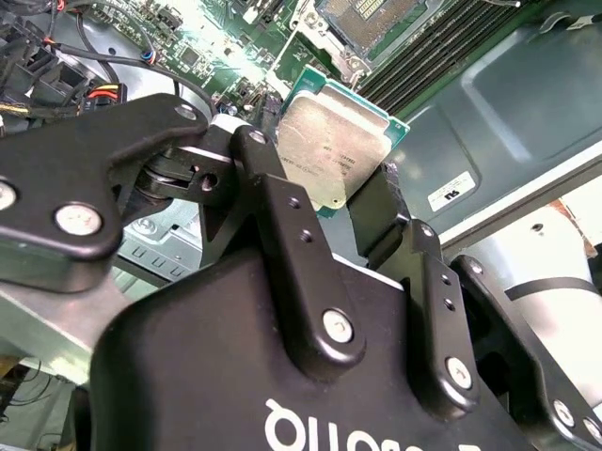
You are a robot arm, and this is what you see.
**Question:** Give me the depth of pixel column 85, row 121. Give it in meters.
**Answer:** 0.083 meters

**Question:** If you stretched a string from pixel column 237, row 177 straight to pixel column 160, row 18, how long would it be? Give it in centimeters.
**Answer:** 22.6 centimeters

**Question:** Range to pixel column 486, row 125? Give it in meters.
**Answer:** 0.246 meters

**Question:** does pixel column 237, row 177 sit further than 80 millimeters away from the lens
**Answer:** yes

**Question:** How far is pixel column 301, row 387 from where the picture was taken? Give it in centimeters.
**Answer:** 6.4 centimeters

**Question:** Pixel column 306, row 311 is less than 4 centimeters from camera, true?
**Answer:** no

